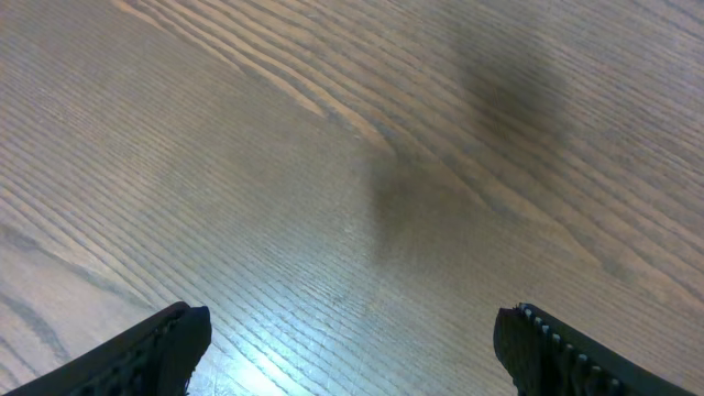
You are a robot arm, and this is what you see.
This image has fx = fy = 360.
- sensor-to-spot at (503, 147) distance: 260 millimetres
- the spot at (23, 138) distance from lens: 280 millimetres
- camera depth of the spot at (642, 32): 268 millimetres
